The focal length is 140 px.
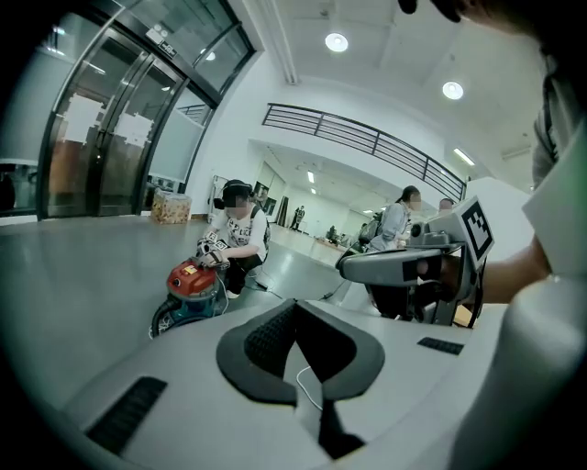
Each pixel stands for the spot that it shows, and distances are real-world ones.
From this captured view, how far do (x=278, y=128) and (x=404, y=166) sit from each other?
3.51 metres

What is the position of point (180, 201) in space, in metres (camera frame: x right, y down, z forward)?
(-2.079, -0.550, 2.101)

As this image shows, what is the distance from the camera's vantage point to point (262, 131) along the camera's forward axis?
332.8 centimetres

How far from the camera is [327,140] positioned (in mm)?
3077

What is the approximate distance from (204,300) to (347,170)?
3878mm

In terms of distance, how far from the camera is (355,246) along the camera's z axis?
57.94 inches

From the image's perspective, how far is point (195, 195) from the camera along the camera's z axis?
8.541 feet

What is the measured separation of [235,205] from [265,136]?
11.198ft

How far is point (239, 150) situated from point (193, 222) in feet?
7.19

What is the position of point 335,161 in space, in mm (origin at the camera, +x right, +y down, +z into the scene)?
(1015, -1719, 3100)

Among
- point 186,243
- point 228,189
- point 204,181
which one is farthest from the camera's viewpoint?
point 204,181

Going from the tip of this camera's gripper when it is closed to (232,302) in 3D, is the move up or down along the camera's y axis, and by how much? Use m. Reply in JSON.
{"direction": "down", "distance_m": 0.600}

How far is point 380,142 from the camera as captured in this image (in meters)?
2.90

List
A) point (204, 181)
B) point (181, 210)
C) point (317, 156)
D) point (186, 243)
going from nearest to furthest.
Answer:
1. point (186, 243)
2. point (181, 210)
3. point (204, 181)
4. point (317, 156)

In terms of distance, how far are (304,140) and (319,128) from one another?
58.7 centimetres

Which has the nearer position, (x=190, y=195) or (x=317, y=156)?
(x=190, y=195)

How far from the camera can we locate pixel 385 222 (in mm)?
1189

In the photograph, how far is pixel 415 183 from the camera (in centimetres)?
272.4

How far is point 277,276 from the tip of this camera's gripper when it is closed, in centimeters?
193.9

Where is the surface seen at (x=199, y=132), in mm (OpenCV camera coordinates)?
(-2000, -2103, 2237)

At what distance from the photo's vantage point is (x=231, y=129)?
2.64 m

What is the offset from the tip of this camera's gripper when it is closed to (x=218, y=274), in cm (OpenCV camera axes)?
(-55.8, 26.7, 81.3)

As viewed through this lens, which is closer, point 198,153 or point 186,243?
point 186,243

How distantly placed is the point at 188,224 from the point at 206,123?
2.23 metres

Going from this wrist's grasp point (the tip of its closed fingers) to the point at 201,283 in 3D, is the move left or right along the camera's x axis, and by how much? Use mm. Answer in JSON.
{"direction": "left", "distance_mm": 534}

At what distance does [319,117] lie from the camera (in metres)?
3.10

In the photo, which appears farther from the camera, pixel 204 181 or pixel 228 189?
pixel 204 181
